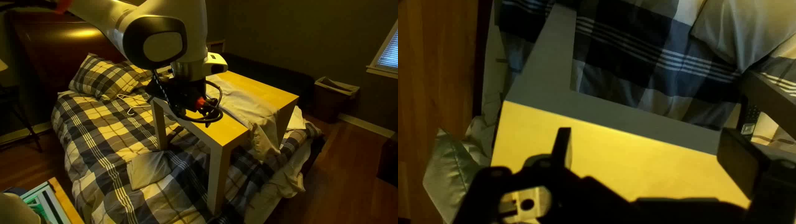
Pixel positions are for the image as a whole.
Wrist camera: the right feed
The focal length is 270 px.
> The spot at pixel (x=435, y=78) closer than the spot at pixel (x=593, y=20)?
No.
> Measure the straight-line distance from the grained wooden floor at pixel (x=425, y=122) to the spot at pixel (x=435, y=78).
Around 0.283 m.
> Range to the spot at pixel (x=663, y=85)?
Looks like 0.624 m.
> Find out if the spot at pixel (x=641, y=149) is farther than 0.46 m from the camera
No.
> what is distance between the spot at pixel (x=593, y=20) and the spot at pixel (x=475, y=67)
The distance is about 0.905 m.
